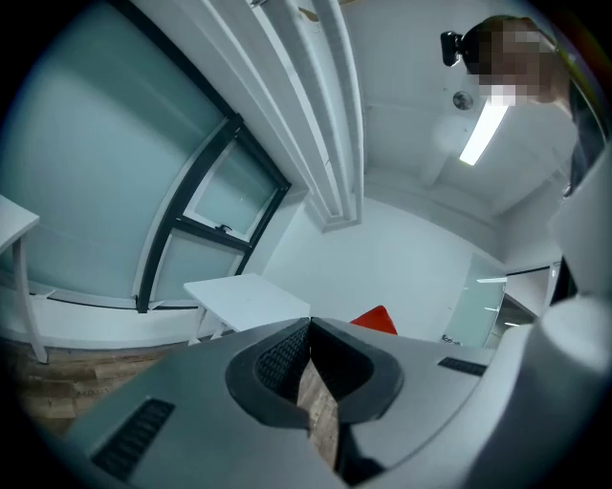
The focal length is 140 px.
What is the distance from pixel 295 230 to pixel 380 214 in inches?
57.55

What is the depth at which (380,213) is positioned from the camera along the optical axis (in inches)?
85.29

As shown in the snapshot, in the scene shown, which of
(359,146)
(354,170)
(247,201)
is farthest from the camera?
(247,201)

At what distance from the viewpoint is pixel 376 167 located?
2.44 m

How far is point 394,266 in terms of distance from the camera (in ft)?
6.13

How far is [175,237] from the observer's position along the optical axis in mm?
876

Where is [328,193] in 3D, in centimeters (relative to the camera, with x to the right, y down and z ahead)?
(28.5, -69.6, 186.3)

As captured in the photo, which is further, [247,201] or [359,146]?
[247,201]

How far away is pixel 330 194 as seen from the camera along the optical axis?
1859 millimetres

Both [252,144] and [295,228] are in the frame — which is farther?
[295,228]

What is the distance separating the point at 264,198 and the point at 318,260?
1.25m

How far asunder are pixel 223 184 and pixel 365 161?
7.771 ft

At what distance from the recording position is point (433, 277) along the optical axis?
1635 millimetres

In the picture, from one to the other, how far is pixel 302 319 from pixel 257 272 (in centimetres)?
145.4

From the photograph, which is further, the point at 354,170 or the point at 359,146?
the point at 354,170

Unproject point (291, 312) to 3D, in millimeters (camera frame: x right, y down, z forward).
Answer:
(-103, 436, 873)

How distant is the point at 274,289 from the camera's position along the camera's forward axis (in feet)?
3.77

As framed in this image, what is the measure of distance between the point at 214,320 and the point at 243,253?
30.64 inches

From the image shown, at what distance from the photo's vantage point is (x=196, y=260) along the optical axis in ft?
3.60

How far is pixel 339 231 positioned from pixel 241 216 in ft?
4.97

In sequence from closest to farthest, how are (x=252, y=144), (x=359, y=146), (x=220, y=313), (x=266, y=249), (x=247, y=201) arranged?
(x=220, y=313), (x=359, y=146), (x=252, y=144), (x=247, y=201), (x=266, y=249)

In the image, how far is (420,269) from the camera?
173.3 cm

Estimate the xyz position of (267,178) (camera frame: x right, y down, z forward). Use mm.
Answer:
(-416, -700, 1395)
